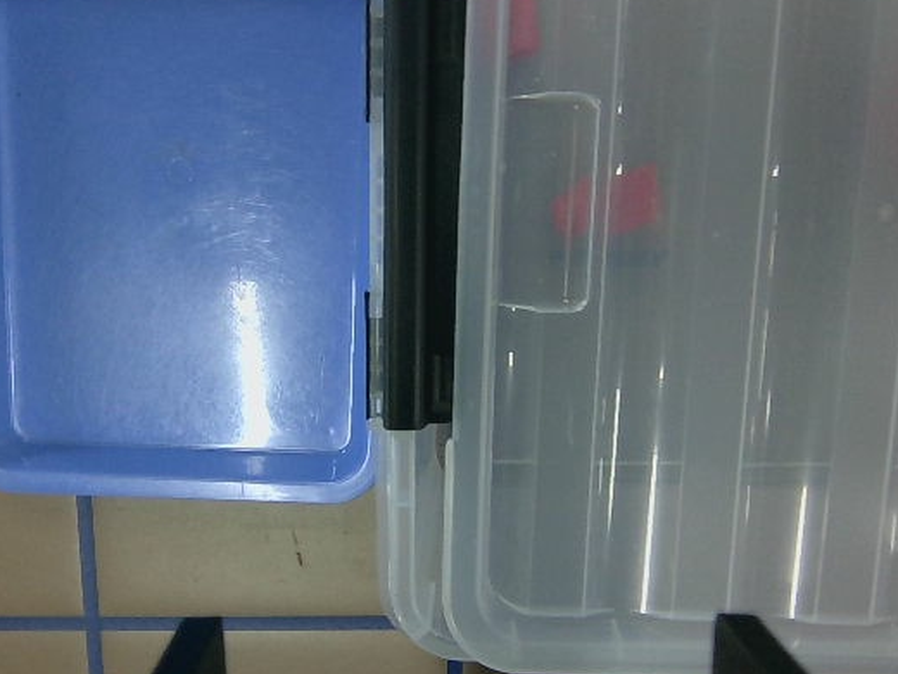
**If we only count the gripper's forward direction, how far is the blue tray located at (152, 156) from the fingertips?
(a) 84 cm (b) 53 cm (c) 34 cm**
c

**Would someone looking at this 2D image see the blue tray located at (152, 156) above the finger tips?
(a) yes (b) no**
a

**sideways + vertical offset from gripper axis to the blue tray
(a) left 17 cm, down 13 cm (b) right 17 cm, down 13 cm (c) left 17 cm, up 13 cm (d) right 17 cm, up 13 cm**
c

